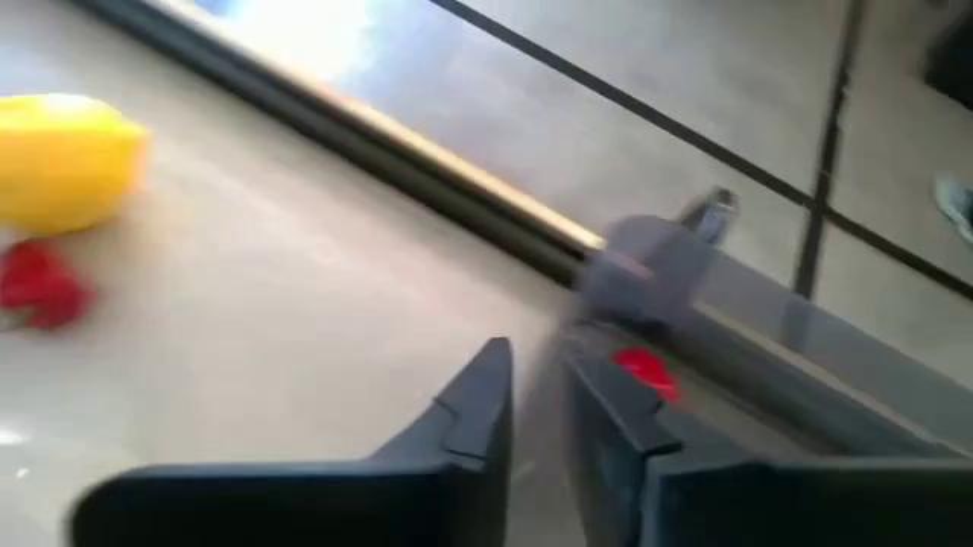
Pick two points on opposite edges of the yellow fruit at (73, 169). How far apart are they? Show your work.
True span ≈ 5.5 cm
Edges: (73, 96), (73, 230)
Span in pixels = 230 − 96 = 134 px
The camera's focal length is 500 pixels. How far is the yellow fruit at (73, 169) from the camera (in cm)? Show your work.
Distance from the camera = focal length × true span / span in pixels = 500 × 5.5 / 134 = 20.5 cm
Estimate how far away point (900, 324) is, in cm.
150.1
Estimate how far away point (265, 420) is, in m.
0.20
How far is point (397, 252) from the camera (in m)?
0.26
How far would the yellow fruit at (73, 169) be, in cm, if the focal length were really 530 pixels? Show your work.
Distance from the camera = focal length × true span / span in pixels = 530 × 5.5 / 134 = 21.8 cm
